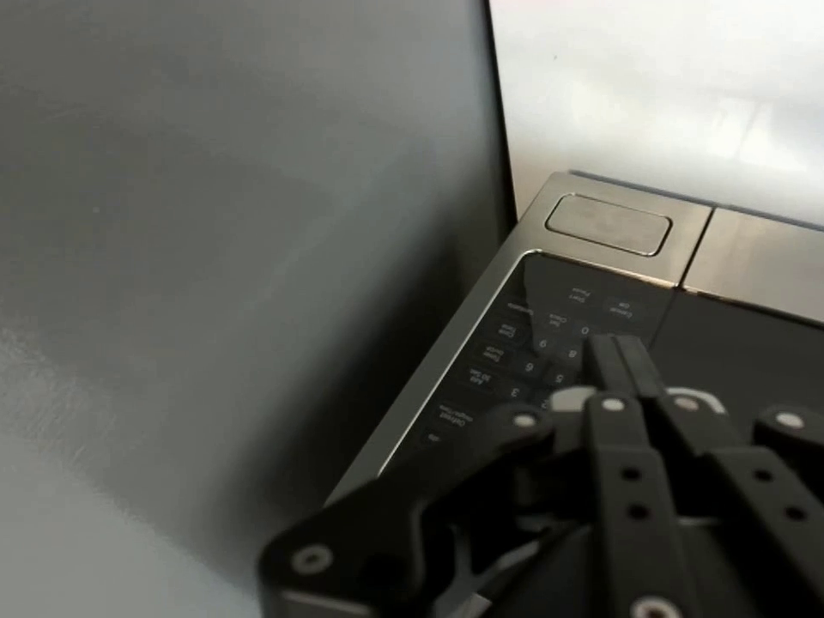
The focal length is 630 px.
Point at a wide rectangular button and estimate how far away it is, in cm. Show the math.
Pixel: (607, 224)
Edge pixels: (553, 211), (663, 238)
Span in the image = √((663 - 553)² + (238 - 211)²) = 113 px
True span ≈ 6.3 cm
Depth = focal length × true span / span in the image = 630 × 6.3 / 113 = 35.1 cm
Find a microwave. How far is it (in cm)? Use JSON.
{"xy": [790, 316], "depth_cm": 30.2}
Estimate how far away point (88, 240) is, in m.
0.214
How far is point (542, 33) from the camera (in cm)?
33.2
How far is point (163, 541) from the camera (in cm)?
29.6
